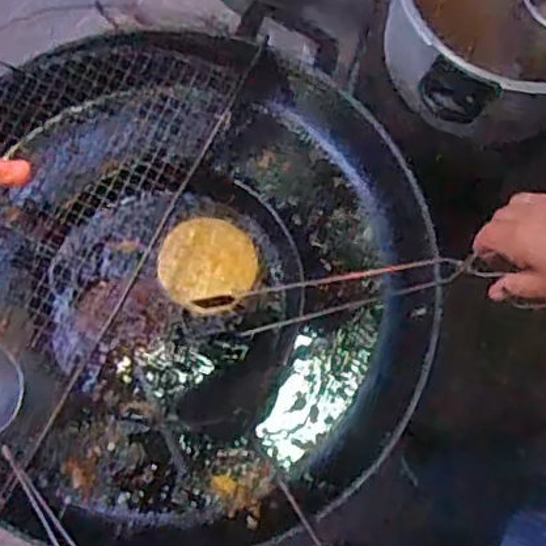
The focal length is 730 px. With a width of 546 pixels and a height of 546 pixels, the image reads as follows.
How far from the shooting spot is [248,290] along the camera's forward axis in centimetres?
80.2

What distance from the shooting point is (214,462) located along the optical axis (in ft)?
2.420

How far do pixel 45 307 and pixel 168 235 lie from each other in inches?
6.11

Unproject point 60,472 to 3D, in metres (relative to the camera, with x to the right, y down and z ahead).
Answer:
(-0.213, 0.199, 0.711)

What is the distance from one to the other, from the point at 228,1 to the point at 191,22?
0.087 meters

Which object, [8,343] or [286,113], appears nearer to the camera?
[8,343]

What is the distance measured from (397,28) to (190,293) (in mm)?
394

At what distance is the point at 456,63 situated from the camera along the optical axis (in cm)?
76.0

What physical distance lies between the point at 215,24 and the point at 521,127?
2.720 ft

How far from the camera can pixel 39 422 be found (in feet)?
2.372

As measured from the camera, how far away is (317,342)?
0.773 meters

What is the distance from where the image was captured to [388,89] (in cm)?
92.8

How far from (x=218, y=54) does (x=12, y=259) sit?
0.314 m

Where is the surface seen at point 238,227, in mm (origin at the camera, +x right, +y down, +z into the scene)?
(-39, -52, 834)

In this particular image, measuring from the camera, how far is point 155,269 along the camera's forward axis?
0.801m

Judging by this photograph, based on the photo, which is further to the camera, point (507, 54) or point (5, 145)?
point (507, 54)

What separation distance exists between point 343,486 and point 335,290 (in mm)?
204

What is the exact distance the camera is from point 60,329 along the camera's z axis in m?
0.763

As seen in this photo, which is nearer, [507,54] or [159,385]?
[159,385]

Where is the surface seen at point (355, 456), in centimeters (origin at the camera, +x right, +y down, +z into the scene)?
(8.2, 18.2, 72.0)

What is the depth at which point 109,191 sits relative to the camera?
0.807 m
